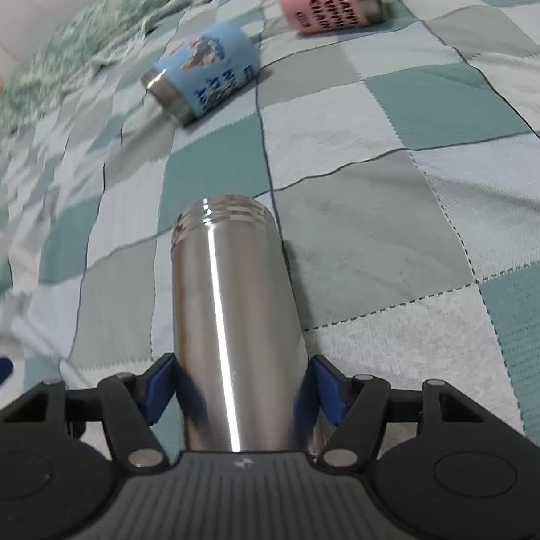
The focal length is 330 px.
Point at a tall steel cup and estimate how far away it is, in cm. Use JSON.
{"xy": [233, 318], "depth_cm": 12.1}
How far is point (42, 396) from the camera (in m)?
0.077
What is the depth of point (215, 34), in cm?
26.4
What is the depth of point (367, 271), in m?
0.168
